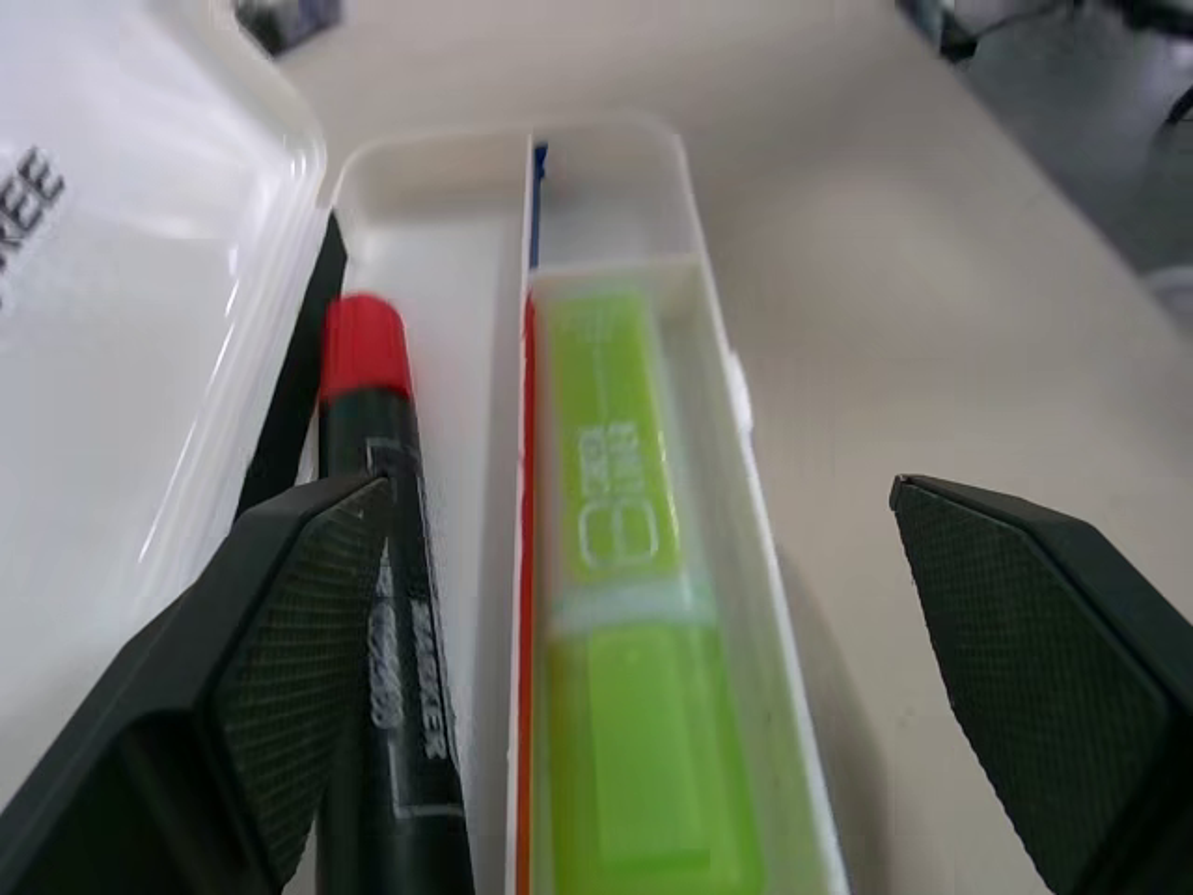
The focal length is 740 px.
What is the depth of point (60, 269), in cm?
11.6
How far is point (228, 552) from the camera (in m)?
0.071
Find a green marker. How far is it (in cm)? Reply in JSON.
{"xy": [653, 815], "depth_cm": 9.0}
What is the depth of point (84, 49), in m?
0.131
